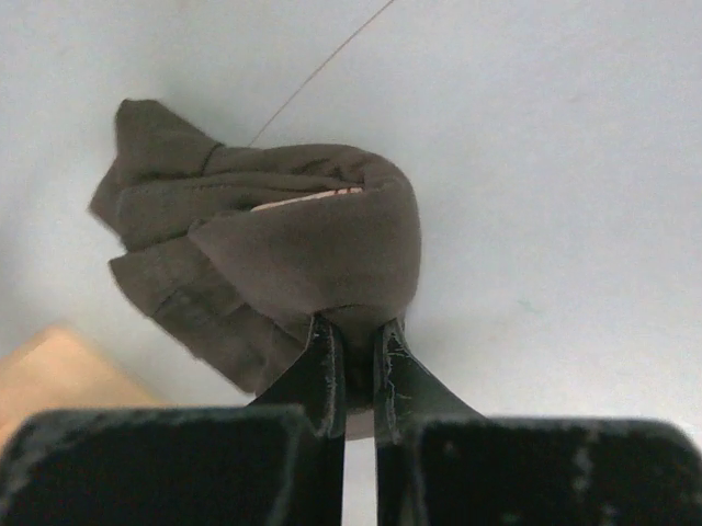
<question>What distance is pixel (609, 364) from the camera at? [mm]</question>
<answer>134 mm</answer>
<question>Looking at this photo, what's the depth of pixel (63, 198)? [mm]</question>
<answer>209 mm</answer>
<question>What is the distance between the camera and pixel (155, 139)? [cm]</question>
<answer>14.5 cm</answer>
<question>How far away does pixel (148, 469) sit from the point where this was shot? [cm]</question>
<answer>3.2 cm</answer>
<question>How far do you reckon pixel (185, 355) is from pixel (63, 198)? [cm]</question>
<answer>9.1 cm</answer>
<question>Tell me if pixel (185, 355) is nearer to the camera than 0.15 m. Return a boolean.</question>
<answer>False</answer>
